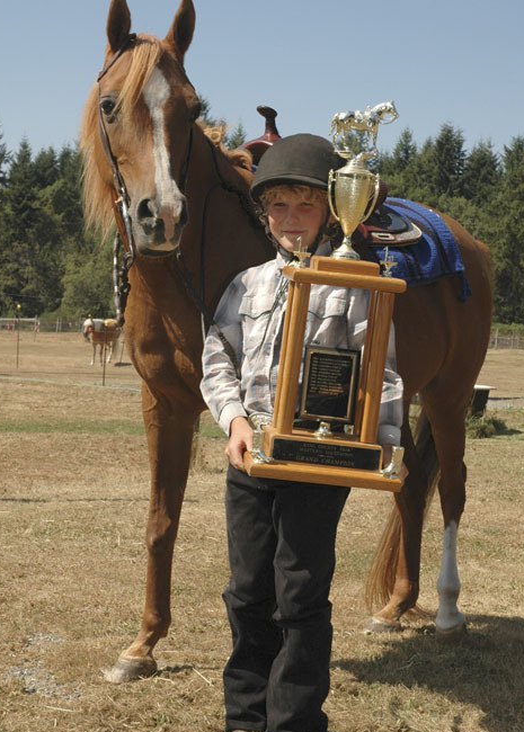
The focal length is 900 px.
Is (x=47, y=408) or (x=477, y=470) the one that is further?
(x=47, y=408)

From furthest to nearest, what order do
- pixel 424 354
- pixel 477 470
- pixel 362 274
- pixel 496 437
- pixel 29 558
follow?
pixel 496 437 → pixel 477 470 → pixel 29 558 → pixel 424 354 → pixel 362 274

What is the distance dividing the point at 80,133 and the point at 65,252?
6379cm

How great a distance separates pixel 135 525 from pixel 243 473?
3624 mm

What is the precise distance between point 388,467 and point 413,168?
72960mm

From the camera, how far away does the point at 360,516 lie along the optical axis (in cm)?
700

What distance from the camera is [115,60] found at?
10.9 feet

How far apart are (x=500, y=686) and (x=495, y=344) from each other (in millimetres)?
46635

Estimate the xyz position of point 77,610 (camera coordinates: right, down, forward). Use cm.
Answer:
(-92, 122, 449)

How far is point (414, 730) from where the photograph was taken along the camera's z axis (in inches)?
131

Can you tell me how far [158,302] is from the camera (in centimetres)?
356

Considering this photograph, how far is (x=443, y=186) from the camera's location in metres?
72.4

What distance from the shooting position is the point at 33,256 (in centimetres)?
6383

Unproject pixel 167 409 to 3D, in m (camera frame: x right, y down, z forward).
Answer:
(-0.40, 0.18, 3.79)

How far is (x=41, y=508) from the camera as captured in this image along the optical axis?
6.79 m

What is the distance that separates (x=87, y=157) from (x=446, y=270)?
1779 mm

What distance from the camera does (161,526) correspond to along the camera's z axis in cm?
391

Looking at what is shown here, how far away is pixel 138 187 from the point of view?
3.06 meters

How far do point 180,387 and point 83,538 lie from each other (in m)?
2.61

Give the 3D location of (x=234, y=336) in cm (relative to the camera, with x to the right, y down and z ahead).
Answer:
(-9, -10, 295)

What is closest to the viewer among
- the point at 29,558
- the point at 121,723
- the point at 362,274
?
the point at 362,274

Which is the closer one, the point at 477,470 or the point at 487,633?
the point at 487,633
